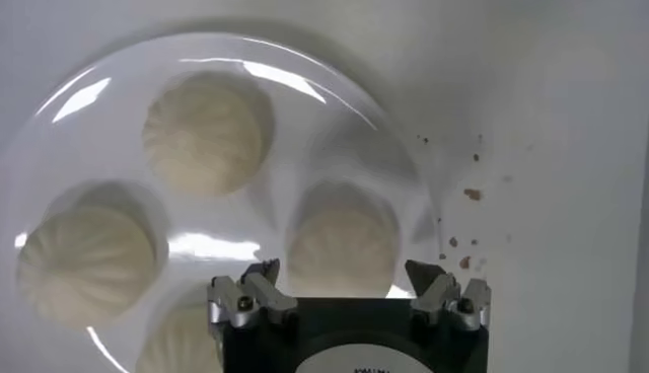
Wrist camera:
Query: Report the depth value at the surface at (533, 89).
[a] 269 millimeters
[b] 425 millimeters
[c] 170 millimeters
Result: [a]
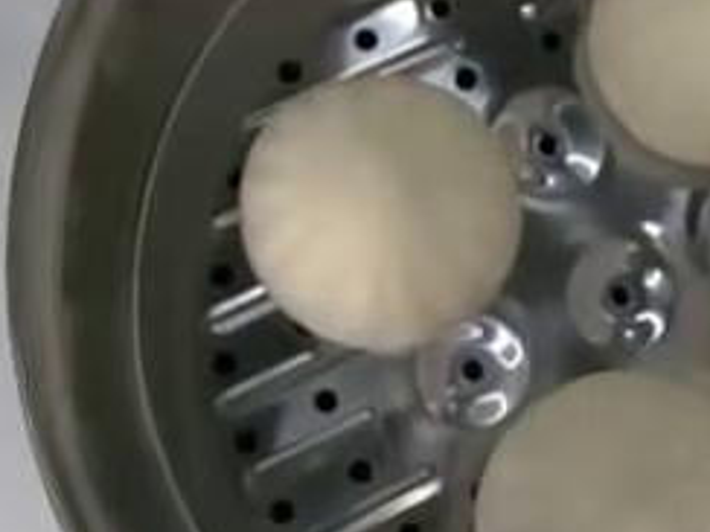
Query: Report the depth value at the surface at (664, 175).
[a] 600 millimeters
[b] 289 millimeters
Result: [b]
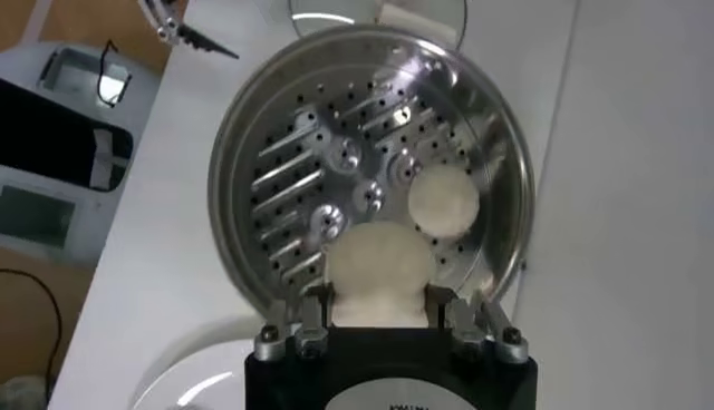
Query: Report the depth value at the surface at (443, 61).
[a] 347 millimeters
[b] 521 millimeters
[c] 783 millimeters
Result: [a]
